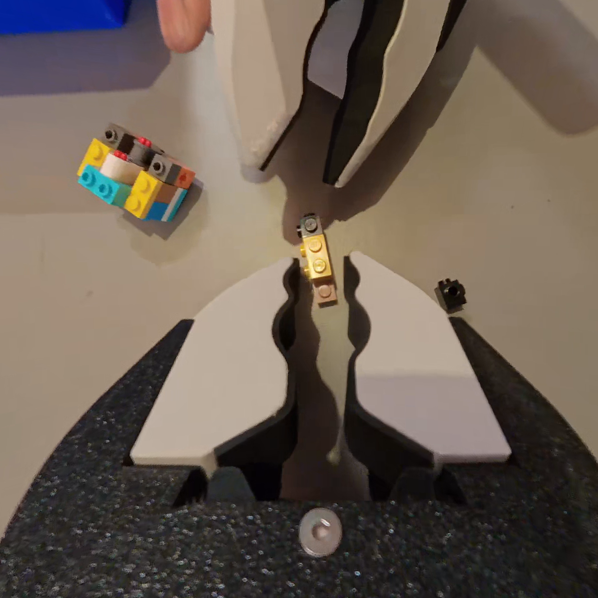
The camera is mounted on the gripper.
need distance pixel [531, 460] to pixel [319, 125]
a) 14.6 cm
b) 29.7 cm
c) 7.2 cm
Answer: a) 14.6 cm
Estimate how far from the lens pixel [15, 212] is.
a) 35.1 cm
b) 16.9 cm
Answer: b) 16.9 cm
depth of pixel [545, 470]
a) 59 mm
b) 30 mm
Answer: a) 59 mm
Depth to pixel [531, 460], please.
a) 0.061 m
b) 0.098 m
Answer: a) 0.061 m
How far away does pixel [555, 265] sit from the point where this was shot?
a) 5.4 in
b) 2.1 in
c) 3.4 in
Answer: a) 5.4 in
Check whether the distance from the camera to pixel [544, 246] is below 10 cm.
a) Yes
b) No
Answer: b) No
